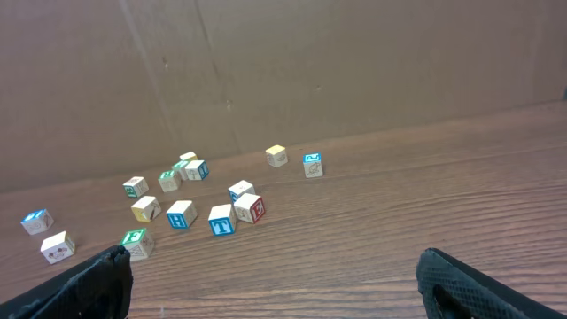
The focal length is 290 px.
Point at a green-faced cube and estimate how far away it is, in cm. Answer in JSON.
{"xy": [136, 242], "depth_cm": 38.4}
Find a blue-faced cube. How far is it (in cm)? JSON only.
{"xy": [38, 221], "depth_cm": 51.5}
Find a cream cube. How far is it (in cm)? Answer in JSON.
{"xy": [58, 246], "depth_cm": 42.3}
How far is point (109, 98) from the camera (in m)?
0.627
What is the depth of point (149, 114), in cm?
63.7
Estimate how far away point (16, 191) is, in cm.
74.3
